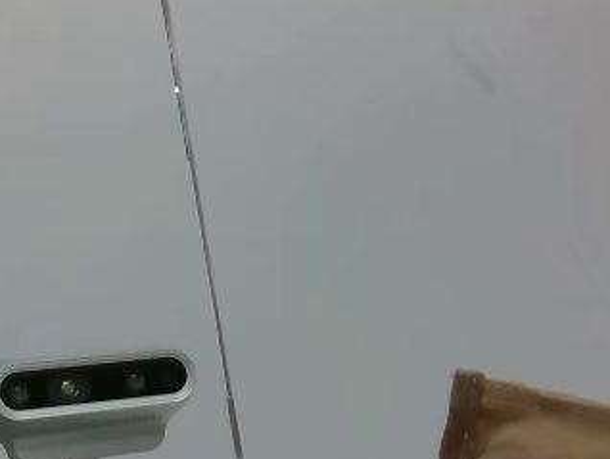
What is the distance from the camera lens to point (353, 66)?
0.887 metres

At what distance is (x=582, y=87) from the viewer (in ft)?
3.054

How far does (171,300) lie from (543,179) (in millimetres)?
302

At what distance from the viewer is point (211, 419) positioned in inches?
33.03

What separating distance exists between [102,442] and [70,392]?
0.030m

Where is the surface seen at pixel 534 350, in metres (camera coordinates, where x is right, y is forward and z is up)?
(0.175, 0.907, -0.093)

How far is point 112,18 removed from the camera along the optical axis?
843mm

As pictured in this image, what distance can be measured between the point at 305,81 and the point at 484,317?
0.735 feet

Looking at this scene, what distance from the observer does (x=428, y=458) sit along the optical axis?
2.891 ft

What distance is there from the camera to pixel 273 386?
853 mm

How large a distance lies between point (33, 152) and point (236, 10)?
183mm

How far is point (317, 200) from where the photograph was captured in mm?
872

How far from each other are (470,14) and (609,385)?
303mm

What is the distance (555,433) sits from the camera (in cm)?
37.1

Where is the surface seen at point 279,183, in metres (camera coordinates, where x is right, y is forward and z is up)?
(-0.019, 0.866, 0.034)

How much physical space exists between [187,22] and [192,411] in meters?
0.284

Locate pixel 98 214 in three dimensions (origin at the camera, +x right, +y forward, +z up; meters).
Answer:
(-0.148, 0.829, 0.012)

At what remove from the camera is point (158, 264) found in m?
0.837
